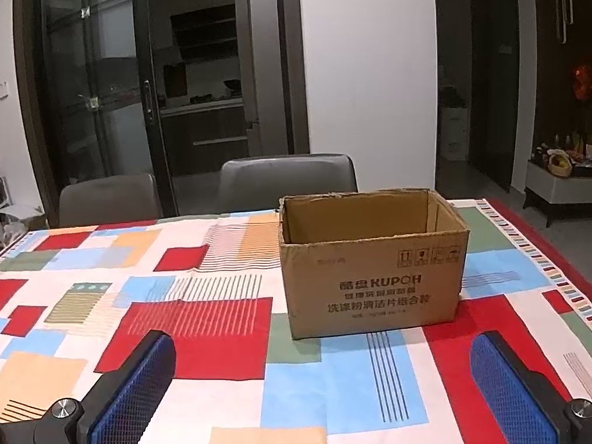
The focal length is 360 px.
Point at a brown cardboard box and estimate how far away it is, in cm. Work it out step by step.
Pixel: (367, 262)
Edges: (282, 268), (465, 256)
Apparent span = sqrt((465 - 282)**2 + (268 - 256)**2) = 183 px
Actual span ~ 22.6 cm
Depth = focal length * actual span / apparent span = 360 * 22.6 / 183 = 44.5 cm
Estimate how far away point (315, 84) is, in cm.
145.2
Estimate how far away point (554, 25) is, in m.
1.89
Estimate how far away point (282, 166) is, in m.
0.93
